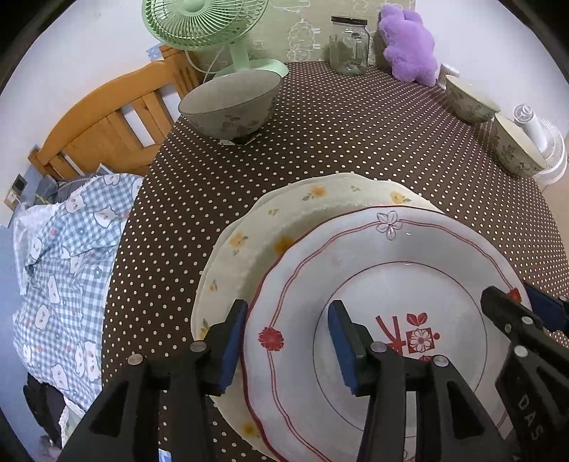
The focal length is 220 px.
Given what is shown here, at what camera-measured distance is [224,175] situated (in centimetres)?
22.9

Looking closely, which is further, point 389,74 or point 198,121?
point 389,74

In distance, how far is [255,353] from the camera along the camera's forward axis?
0.314ft

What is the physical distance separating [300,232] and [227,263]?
52mm

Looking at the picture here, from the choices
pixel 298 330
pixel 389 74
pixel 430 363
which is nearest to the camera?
pixel 430 363

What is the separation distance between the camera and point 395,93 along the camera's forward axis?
0.30 meters

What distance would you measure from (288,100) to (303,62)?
0.24m

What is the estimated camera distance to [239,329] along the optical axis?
96mm

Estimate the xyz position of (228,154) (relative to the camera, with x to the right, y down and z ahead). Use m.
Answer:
(-0.072, -0.115, 0.245)

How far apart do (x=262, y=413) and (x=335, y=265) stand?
0.09m

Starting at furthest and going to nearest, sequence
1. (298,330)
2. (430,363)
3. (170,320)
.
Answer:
(170,320) > (298,330) > (430,363)

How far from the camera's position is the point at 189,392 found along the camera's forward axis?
53mm

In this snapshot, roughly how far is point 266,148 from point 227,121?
2.54 inches

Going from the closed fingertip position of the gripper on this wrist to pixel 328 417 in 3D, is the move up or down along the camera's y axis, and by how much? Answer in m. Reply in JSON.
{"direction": "down", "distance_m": 0.051}

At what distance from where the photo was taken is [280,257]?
0.13m

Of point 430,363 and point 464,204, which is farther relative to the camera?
point 464,204

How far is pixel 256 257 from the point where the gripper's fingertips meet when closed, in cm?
3.5

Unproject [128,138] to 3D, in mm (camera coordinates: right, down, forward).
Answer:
(-537, -373, 529)

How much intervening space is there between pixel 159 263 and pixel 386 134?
311 millimetres

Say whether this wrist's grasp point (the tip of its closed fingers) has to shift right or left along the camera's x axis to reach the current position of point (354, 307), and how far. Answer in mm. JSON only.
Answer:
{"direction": "right", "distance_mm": 42}

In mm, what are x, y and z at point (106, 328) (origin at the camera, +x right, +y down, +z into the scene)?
(-192, 86, 162)

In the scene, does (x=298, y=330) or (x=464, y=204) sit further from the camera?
(x=464, y=204)

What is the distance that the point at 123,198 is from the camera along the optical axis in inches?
22.54

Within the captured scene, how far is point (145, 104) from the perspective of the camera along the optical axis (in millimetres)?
432

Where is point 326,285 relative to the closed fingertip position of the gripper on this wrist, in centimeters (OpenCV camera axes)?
(2.4, -1.2, -0.2)

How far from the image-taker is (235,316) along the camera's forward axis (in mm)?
100

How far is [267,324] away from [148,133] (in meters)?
0.75
